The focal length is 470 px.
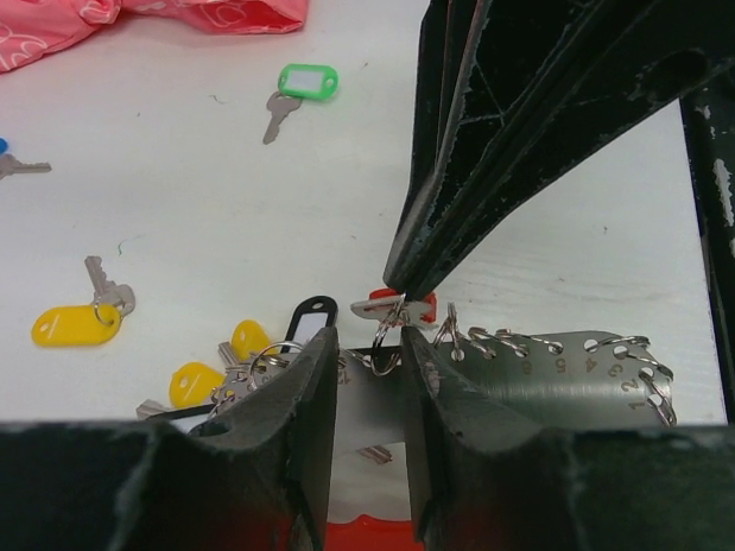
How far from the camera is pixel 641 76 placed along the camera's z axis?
73 millimetres

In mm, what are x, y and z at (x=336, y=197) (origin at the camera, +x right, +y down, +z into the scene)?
(-18, -45, 268)

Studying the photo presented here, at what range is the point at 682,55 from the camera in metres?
0.069

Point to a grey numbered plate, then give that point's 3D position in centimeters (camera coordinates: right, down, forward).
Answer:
(547,366), at (5.5, 2.7, 13.9)

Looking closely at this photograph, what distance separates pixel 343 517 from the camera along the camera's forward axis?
6.94 inches

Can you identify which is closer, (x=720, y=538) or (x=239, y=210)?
(x=720, y=538)

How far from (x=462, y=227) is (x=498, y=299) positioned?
0.404 feet

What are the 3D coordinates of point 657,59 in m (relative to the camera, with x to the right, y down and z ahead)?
(0.045, -0.034, 0.071)

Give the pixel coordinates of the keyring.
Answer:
(386, 348)

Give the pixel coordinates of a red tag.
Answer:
[432,311]

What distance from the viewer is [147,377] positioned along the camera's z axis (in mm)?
220

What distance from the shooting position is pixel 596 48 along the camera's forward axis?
7.3 centimetres

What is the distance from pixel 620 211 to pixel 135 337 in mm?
256

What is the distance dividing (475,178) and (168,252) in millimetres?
213

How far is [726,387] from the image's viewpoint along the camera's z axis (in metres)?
0.185

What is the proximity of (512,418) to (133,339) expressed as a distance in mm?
210

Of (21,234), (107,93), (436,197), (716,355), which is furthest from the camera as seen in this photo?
(107,93)

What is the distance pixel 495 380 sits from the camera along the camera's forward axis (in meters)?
0.139

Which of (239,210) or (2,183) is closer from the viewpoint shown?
(239,210)

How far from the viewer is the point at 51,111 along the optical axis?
0.354m
